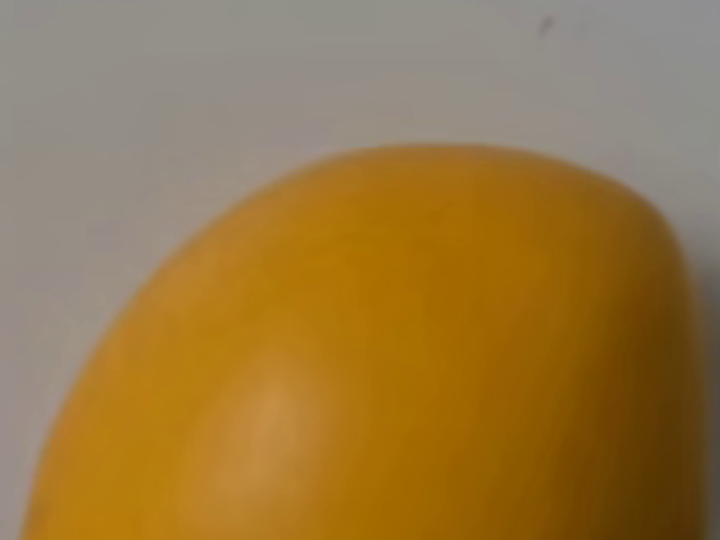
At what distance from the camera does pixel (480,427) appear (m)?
approximately 0.105 metres
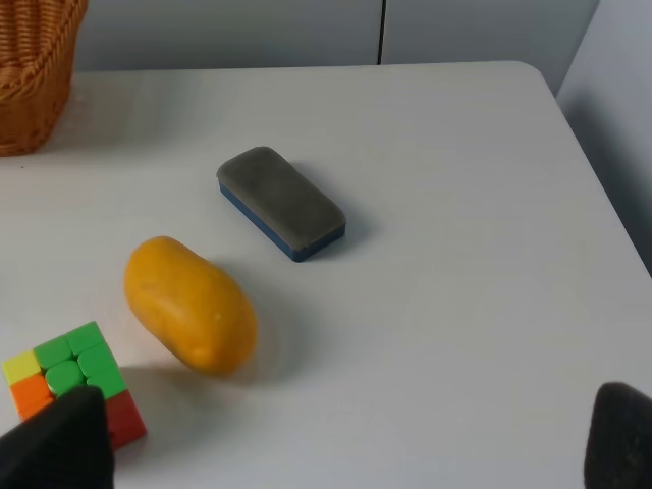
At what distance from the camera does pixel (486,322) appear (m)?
approximately 0.445 metres
